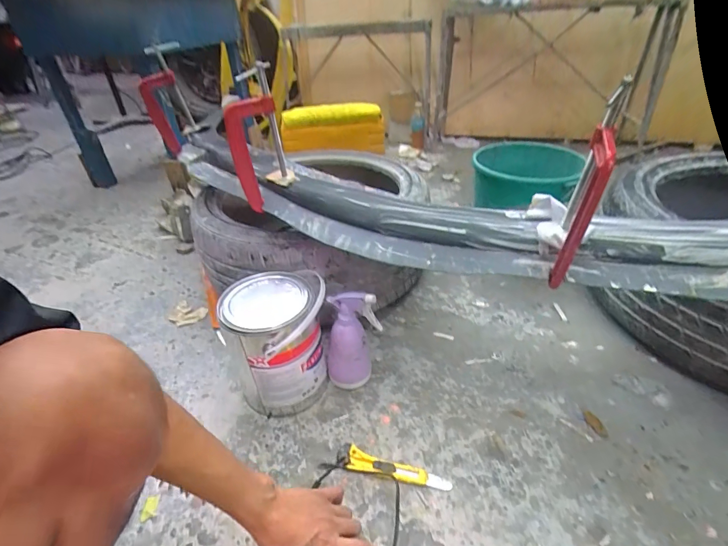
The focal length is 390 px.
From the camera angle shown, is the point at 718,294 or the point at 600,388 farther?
the point at 600,388

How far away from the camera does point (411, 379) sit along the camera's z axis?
75.4 centimetres

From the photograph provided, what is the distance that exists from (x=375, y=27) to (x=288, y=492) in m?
1.922

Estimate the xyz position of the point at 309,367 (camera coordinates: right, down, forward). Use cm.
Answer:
(-9.4, 16.2, 66.1)

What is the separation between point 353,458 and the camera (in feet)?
2.026

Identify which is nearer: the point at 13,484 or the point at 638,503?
the point at 13,484

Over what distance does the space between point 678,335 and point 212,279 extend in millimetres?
931

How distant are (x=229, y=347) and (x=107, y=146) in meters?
1.879

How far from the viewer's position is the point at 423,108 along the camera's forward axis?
1.925 m

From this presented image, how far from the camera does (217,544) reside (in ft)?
1.764

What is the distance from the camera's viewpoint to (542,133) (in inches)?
80.62

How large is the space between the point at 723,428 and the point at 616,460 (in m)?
0.206

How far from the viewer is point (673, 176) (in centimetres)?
93.4

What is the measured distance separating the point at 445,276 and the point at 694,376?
0.537 meters

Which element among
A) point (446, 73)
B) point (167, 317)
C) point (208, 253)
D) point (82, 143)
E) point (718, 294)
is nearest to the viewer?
point (718, 294)

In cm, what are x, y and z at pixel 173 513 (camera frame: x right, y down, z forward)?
(-28.0, 35.3, 56.7)

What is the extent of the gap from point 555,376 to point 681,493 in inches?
9.29

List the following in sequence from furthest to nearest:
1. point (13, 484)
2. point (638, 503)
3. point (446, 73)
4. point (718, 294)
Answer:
point (446, 73) > point (638, 503) > point (718, 294) > point (13, 484)

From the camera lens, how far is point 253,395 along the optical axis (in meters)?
0.723

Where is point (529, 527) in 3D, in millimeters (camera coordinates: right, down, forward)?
(229, 353, 535)

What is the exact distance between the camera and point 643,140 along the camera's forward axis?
1.622 m

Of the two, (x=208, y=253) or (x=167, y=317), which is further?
(x=167, y=317)

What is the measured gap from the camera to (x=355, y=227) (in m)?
0.649
